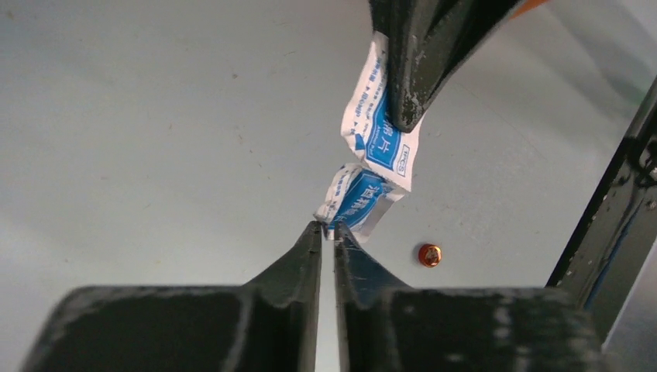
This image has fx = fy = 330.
What's the depth to the disc at (429, 255)? Answer: Relative to the camera, the disc at (429, 255) sits at a depth of 37.0 centimeters.
Which one's further back, the spot at (116, 310) or the spot at (76, 86)? Answer: Measured from the camera, the farther of the spot at (116, 310) and the spot at (76, 86) is the spot at (76, 86).
what is distance of the spot at (557, 50) to the camera Answer: Relative to the camera, the spot at (557, 50) sits at a depth of 41.8 centimeters.
Which one is closer to the lens, the spot at (65, 70) or the spot at (483, 140), in this image? Answer: The nearer to the camera, of the spot at (65, 70) and the spot at (483, 140), is the spot at (65, 70).
Range to the spot at (527, 63)? Answer: Measured from the camera, the spot at (527, 63) is 40.6 centimeters away.
What's the distance from my viewpoint to the spot at (345, 188)? Answer: From the look of it, the spot at (345, 188) is 13.6 centimeters from the camera.
